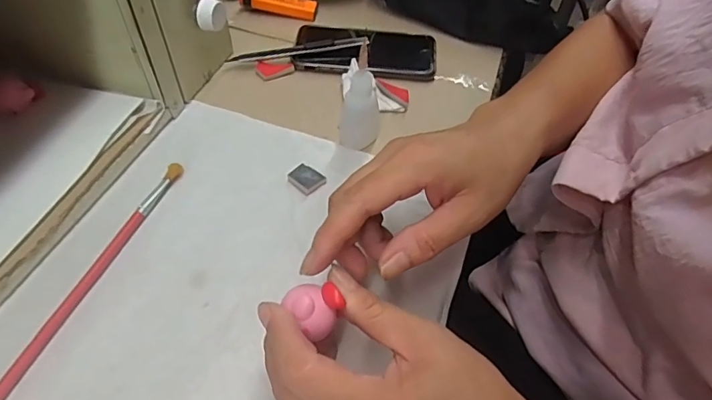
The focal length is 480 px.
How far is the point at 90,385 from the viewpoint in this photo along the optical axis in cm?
27.2

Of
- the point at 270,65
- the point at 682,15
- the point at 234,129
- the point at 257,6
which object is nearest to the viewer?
the point at 682,15

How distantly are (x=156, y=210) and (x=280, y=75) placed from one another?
17.8cm

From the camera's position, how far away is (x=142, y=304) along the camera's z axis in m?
0.303

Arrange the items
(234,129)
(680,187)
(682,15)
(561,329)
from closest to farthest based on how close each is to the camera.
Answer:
(680,187) < (682,15) < (561,329) < (234,129)

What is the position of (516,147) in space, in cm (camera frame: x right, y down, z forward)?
(9.2, -3.0, 27.7)

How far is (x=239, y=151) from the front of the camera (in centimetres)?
38.5

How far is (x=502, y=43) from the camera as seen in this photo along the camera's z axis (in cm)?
48.8

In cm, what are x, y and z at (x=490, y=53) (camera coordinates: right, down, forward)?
(13.6, -14.9, 49.0)

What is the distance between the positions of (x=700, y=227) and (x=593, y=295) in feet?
0.354

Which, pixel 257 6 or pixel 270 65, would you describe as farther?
pixel 257 6

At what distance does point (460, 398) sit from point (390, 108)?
0.271 metres

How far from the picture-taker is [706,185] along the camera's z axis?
0.842ft

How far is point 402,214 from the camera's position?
0.316 meters

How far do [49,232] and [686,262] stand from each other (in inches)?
14.91

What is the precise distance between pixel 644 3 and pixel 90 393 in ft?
1.462

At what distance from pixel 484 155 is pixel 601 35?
0.208 metres

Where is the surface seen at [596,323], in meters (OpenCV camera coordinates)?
(0.166, 0.085, 0.333)

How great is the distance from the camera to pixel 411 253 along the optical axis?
10.05 inches

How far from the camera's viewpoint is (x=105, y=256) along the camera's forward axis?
321 millimetres

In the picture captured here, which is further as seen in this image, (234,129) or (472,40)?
(472,40)

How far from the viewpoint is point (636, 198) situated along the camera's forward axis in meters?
0.291

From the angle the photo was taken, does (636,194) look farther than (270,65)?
No
